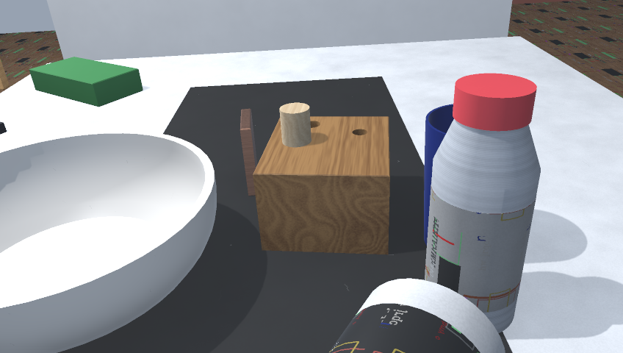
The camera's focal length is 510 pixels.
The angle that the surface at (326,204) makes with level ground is 90°.
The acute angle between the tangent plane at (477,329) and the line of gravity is 49°.
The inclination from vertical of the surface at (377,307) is 58°.
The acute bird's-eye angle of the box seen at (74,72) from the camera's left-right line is 35°.
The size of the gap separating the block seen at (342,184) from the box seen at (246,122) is 1.6 cm.
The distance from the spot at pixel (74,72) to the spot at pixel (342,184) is 42.9 cm.
